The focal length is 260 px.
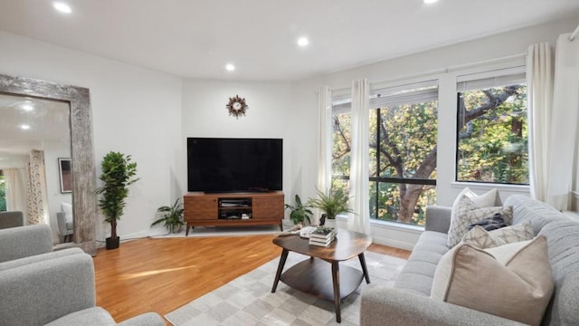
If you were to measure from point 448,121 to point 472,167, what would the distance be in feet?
2.08

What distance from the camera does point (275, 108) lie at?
187 inches

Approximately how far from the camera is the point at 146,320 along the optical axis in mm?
1071

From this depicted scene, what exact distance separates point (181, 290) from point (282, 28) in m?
2.83

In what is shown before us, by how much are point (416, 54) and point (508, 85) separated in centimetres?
110

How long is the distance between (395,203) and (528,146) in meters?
1.64

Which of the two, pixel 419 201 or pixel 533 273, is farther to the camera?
pixel 419 201

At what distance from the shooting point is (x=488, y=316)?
0.89 m

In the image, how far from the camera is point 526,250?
0.99 m

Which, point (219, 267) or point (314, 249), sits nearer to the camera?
point (314, 249)

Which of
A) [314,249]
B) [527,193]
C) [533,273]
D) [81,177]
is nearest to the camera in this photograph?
[533,273]

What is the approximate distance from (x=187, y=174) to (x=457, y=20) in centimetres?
416

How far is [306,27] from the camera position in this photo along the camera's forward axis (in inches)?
107

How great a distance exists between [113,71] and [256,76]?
83.0 inches

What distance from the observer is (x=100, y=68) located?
3615 millimetres

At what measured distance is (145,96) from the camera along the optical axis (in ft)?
13.5

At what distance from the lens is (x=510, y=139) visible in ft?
9.84

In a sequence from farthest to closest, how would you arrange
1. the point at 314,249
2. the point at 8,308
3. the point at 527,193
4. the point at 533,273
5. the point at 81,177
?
1. the point at 81,177
2. the point at 527,193
3. the point at 314,249
4. the point at 8,308
5. the point at 533,273

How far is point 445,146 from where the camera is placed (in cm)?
328

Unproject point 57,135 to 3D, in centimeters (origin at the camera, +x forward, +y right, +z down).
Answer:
(321, -289, -34)

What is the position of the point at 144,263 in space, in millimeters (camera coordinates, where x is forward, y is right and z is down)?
(3061, -1724, 1198)

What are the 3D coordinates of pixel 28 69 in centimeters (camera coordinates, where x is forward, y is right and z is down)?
(304, -308, -110)

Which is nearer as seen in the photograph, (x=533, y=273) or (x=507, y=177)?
(x=533, y=273)
